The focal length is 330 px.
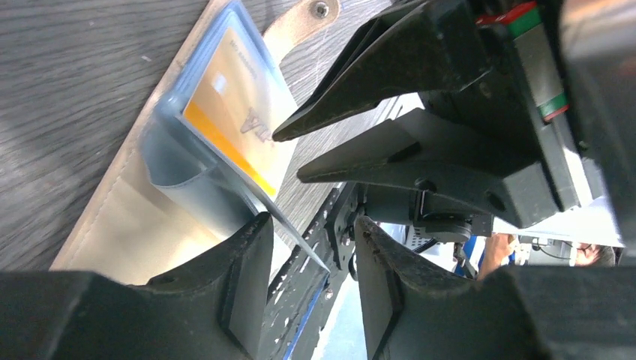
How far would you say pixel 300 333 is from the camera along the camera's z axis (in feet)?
0.884

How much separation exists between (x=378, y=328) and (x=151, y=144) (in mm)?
105

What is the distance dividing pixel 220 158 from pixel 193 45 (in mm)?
51

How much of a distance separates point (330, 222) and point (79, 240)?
0.752 feet

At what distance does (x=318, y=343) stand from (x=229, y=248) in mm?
249

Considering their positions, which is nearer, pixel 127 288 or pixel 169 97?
pixel 127 288

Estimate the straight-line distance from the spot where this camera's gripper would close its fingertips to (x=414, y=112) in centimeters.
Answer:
7.9

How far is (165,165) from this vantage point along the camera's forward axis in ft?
0.426

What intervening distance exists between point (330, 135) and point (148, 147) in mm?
200

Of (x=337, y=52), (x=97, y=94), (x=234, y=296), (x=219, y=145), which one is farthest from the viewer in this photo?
(x=337, y=52)

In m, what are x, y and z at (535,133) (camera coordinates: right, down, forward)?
(0.059, -0.013, 0.086)

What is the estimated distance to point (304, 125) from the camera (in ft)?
0.499

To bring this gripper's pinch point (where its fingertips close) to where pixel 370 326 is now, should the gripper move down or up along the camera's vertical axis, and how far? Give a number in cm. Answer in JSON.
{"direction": "down", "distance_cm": 2.8}

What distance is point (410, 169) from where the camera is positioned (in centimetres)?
13.1

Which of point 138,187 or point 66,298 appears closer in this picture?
point 66,298

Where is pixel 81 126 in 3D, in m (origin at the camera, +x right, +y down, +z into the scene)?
(-0.078, -0.018, 0.105)

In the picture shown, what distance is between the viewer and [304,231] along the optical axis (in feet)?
0.893

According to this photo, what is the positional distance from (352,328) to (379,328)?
14.12 inches

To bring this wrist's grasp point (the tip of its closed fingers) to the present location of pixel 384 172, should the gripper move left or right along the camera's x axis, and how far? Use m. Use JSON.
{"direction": "right", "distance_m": 0.032}

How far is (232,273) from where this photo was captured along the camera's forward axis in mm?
82

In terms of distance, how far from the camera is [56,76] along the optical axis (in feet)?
0.321

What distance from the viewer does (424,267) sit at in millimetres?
83

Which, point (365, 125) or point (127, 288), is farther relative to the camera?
point (365, 125)

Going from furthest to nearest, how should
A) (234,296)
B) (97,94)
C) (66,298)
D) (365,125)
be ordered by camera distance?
(365,125) > (97,94) > (234,296) > (66,298)

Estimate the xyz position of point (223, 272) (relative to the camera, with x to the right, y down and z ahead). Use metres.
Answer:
(-0.023, 0.022, 0.078)

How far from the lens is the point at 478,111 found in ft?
0.362

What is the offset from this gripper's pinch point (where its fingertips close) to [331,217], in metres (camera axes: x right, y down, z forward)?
(0.016, 0.016, 0.167)
